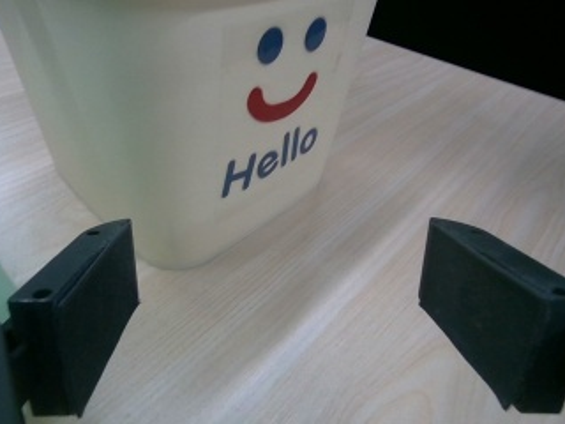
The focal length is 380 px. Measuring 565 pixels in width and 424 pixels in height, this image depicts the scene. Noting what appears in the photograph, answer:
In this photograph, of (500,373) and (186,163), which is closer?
(500,373)

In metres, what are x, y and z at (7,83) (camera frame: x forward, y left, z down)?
(0.314, 0.241, -0.113)

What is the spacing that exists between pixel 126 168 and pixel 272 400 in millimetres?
112

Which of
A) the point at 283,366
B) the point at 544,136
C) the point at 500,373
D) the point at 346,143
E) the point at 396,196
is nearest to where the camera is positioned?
the point at 500,373

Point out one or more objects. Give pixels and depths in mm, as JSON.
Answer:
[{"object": "cream bin", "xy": [184, 115], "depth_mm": 135}]

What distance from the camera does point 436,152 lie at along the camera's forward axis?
12.40 inches

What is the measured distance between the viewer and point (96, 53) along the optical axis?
0.121m

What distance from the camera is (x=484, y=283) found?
80mm

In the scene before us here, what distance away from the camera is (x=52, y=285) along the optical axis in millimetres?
64

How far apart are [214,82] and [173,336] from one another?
0.367 ft

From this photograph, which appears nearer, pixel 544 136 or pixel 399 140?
pixel 399 140

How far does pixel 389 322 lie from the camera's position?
7.56 inches

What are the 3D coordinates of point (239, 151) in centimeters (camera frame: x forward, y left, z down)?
(16.7, 1.9, -2.7)

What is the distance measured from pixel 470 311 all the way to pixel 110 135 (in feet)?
0.434

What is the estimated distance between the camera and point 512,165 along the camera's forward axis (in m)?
0.315

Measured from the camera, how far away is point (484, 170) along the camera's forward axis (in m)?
0.305

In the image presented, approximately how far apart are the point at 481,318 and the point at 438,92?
37.0 centimetres

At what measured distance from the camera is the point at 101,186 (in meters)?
0.181
